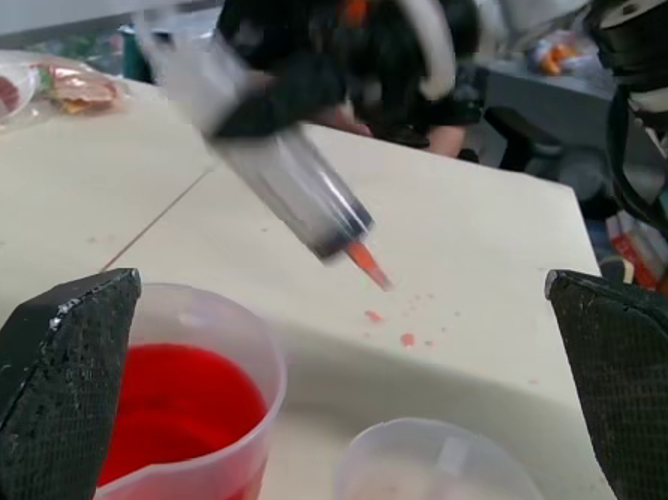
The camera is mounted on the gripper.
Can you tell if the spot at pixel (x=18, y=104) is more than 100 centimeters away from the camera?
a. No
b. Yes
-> a. No
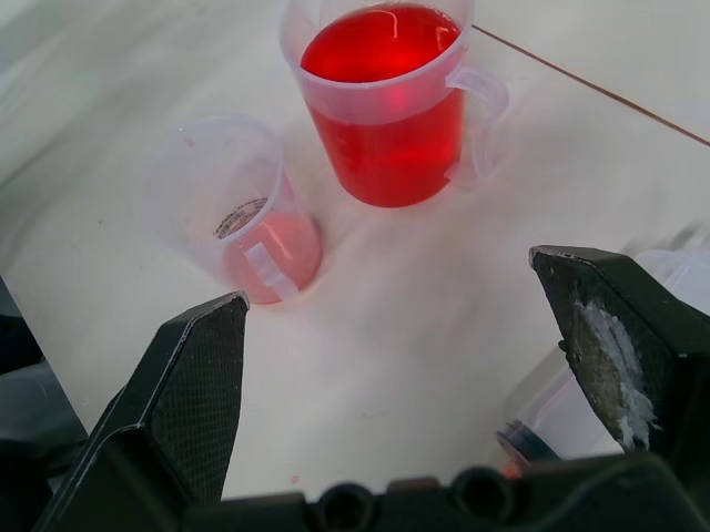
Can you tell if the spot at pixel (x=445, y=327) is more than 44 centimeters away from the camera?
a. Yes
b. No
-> b. No
